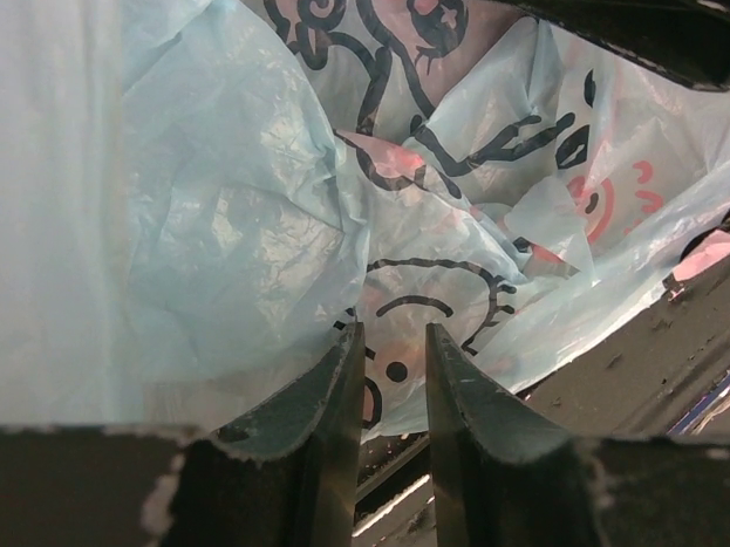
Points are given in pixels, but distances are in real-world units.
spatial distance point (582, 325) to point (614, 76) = 7.8 centimetres
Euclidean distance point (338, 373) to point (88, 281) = 7.9 centimetres
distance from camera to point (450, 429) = 7.6 centimetres
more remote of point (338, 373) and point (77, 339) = Point (77, 339)
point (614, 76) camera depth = 15.3 centimetres
